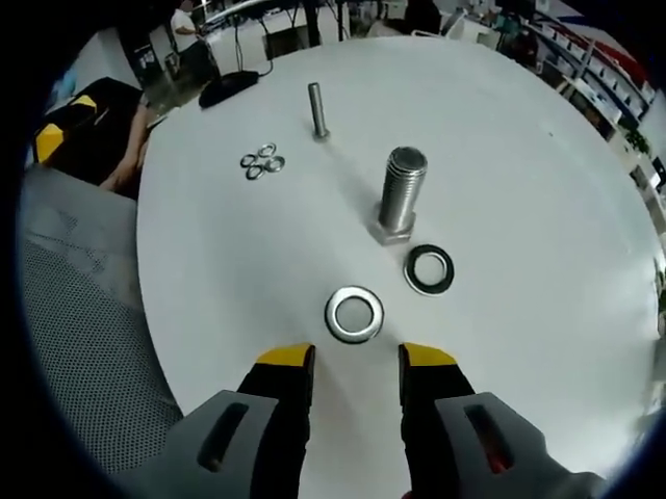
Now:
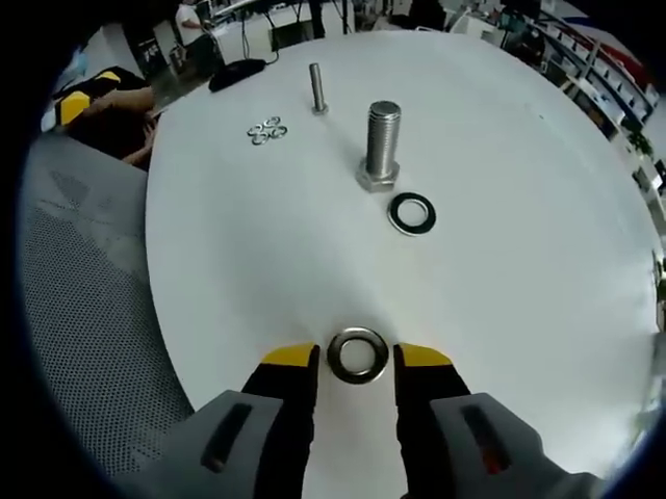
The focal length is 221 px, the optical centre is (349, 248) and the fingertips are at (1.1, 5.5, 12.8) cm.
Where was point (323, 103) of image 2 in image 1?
[324, 129]
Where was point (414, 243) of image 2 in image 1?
[432, 301]
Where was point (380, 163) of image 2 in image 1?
[397, 217]
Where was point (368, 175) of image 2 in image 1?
[382, 227]
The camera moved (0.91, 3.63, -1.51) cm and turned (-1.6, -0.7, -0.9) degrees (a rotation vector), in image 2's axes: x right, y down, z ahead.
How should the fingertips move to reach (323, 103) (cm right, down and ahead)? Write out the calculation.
Same point in image 1: (324, 129)
Lens distortion: too large to triangulate
Depth ≈ 19.6 cm
Right of the camera ≈ -2.9 cm
Down from the camera ≈ -15.4 cm
From the fingertips = (right, down, depth) - fingertips = (-2.9, -15.4, 19.6) - (1.1, 5.5, 12.8) = (-4.0, -20.9, 6.8) cm
Is that point where the fingertips would close? no
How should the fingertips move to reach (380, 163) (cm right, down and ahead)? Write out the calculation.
Same point in image 1: (397, 217)
Lens distortion: too large to triangulate
Depth ≈ 14.1 cm
Right of the camera ≈ 2.1 cm
Down from the camera ≈ -5.8 cm
From the fingertips = (right, down, depth) - fingertips = (2.1, -5.8, 14.1) - (1.1, 5.5, 12.8) = (1.0, -11.3, 1.3) cm
Is that point where the fingertips would close? no
